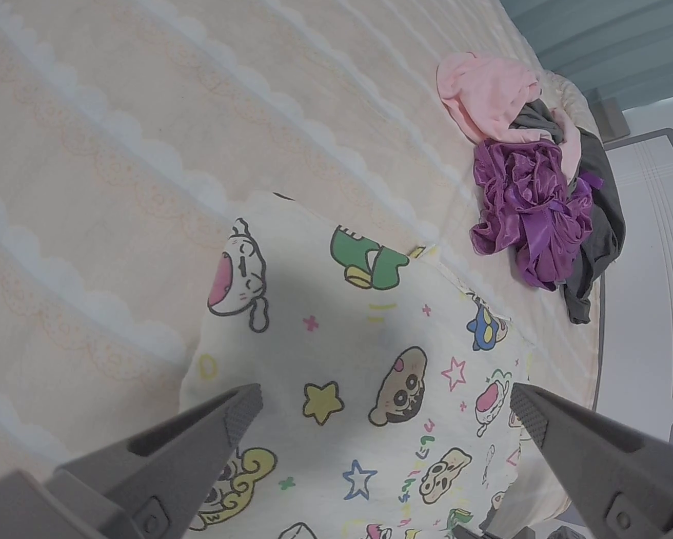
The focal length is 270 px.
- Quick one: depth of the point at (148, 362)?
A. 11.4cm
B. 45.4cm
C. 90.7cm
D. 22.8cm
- A
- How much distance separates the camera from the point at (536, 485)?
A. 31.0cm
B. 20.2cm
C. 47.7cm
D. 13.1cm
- A
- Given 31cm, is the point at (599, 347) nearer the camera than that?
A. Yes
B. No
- B
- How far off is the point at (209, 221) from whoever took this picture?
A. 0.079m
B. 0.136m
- B
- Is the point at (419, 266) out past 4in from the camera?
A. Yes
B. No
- A
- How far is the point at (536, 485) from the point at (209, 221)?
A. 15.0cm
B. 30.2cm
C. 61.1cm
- C
